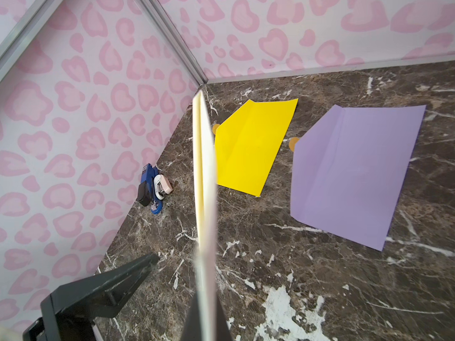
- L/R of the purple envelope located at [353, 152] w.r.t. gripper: right
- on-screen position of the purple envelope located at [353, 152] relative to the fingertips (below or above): above
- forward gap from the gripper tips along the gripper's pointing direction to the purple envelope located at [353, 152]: 27.5 cm
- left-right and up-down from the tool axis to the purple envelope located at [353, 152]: right by 24.7 cm, down by 2.5 cm
